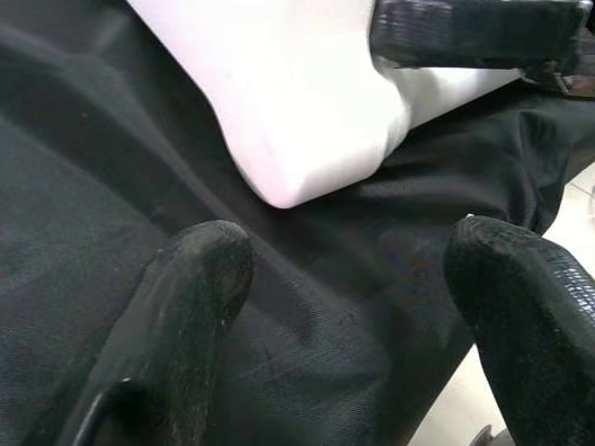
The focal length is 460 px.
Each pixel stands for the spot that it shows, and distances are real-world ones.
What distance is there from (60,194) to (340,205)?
3.34 inches

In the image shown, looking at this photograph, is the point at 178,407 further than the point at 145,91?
No

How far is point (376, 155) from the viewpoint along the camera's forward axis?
140mm

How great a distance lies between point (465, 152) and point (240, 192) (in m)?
0.094

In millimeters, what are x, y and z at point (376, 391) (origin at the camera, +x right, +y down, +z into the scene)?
(21, 45, 120)

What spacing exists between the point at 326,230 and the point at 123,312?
8.9cm

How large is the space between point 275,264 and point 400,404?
0.173 ft

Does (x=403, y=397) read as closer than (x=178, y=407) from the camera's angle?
No

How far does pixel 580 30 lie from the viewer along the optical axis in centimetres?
12.2

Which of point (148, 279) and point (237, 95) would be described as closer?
point (148, 279)

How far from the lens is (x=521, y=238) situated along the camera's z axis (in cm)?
7.8

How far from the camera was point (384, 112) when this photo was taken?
0.138m

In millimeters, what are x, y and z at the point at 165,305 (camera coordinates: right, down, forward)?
(-19, 12, 65)

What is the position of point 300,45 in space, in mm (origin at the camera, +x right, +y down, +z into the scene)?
(1, -48, 122)

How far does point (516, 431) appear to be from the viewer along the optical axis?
70 millimetres

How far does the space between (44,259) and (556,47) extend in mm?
147

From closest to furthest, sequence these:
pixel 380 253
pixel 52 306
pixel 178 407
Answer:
pixel 178 407 → pixel 52 306 → pixel 380 253

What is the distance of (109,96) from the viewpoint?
14.6 centimetres

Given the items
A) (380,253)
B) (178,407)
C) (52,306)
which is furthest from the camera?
(380,253)

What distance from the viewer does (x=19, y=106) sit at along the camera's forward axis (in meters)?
0.141

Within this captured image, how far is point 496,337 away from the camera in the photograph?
0.254 ft

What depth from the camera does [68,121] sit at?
139 mm

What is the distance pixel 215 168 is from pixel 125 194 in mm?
29
